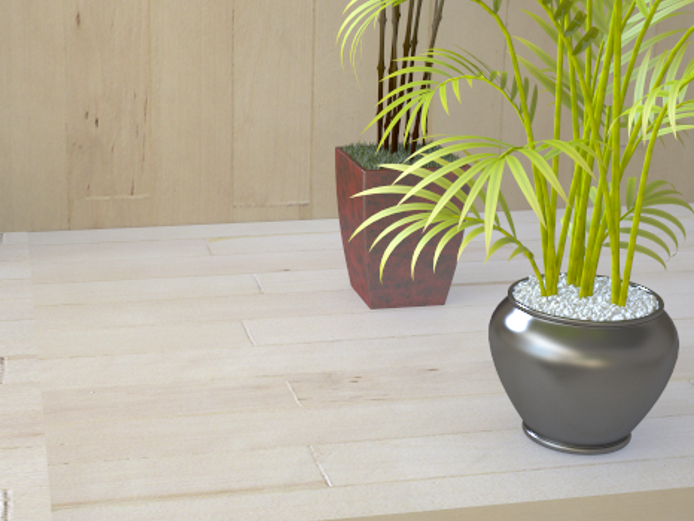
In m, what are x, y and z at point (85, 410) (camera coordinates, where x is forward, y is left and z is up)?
(1.94, 0.38, -0.22)

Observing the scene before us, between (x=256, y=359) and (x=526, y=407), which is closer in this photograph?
(x=526, y=407)

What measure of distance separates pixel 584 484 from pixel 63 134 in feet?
4.82

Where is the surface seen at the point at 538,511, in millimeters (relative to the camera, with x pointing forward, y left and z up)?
(1729, -243, -318)

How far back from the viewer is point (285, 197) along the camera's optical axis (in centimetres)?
295

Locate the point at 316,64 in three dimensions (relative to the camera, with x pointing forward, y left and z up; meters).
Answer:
(2.88, 0.07, 0.43)

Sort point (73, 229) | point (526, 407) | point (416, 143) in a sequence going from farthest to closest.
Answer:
point (73, 229)
point (416, 143)
point (526, 407)

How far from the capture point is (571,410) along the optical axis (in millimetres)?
1787

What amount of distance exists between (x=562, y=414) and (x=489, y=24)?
137cm

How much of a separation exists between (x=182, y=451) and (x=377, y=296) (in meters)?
0.67

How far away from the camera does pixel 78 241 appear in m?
2.76

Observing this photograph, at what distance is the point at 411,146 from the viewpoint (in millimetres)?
2351

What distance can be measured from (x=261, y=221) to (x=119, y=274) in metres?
0.48

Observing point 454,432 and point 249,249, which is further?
point 249,249

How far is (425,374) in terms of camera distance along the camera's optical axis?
2118 millimetres

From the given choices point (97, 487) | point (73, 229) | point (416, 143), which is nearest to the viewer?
point (97, 487)

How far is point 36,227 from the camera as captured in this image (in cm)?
282

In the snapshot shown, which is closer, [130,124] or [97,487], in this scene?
[97,487]

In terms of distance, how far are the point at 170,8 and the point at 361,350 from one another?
0.96m

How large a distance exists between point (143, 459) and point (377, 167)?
0.75m

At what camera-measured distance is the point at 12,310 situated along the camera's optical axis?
234 cm

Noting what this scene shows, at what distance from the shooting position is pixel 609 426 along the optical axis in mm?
1808

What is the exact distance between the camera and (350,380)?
209 centimetres
